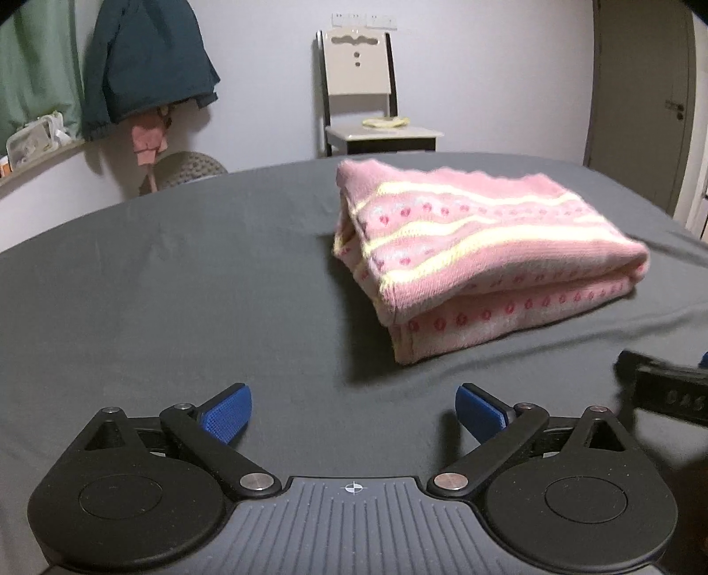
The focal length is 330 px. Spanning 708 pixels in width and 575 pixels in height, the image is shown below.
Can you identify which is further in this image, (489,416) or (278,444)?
(278,444)

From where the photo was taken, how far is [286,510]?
5.4cm

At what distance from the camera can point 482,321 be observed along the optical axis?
6.64 inches

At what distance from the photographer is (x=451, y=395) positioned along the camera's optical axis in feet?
0.49

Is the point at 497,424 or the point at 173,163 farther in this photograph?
the point at 173,163

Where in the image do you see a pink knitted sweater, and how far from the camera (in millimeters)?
(478, 252), 149 millimeters

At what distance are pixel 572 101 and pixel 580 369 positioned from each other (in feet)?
9.00

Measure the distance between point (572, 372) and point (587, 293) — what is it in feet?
0.21

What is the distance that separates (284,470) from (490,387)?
105mm

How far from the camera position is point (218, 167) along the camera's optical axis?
4.795ft

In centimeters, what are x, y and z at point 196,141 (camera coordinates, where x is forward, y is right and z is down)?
(135.9, -74.0, -81.3)

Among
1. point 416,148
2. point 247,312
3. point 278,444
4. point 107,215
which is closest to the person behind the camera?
point 278,444

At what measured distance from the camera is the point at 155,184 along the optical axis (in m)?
1.32

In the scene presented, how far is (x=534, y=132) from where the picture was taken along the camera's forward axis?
5.942 feet

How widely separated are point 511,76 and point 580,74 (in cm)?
80.6

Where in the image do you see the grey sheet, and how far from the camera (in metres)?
(177, 283), 0.232 metres

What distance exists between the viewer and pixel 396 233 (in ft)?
0.60

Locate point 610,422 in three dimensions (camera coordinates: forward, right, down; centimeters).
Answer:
(7.1, 7.8, 3.4)

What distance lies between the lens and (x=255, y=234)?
289mm
